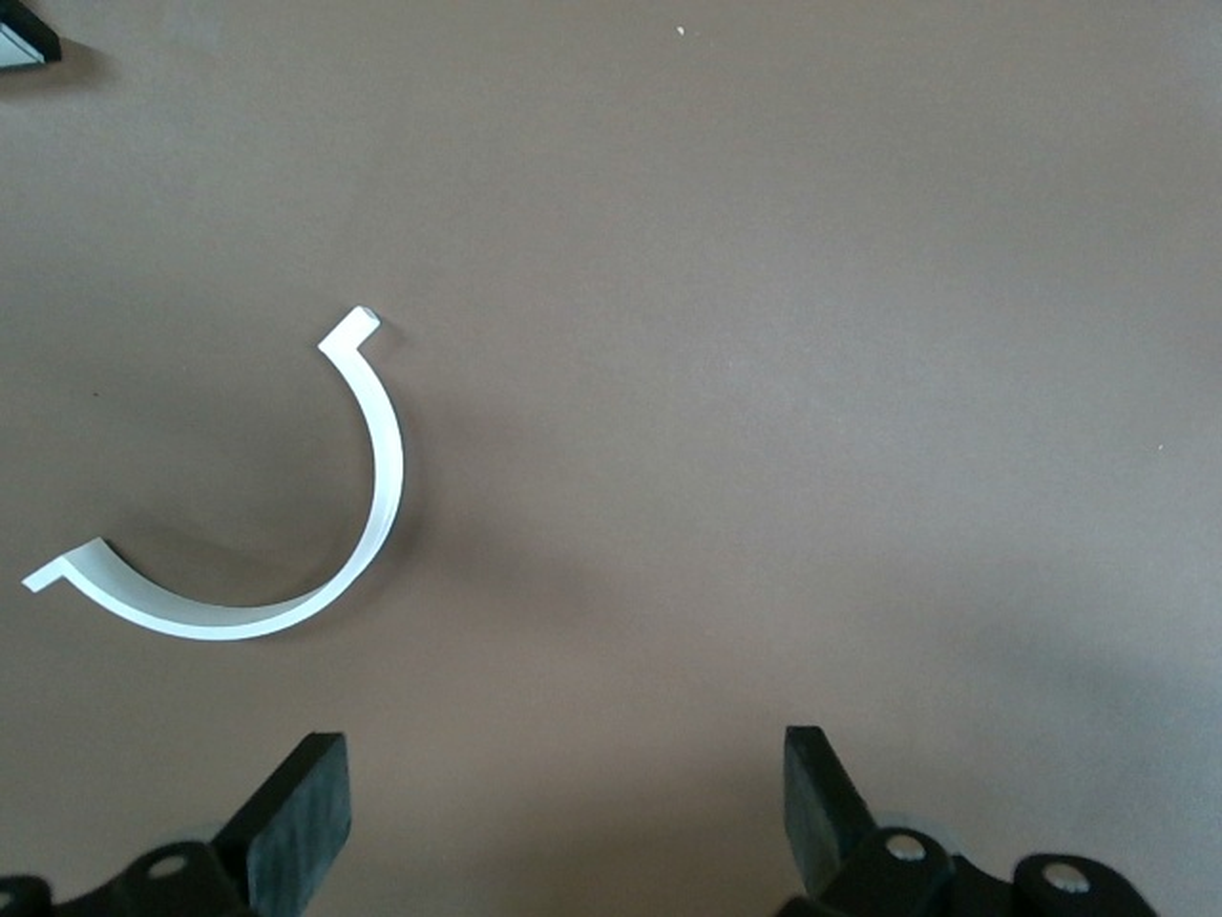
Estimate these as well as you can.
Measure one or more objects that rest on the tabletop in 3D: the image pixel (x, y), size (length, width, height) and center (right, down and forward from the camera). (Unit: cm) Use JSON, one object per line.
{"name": "white curved plastic bracket", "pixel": [92, 568], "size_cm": [19.0, 9.3, 2.4], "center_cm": [-15.6, 2.6, 34.0]}

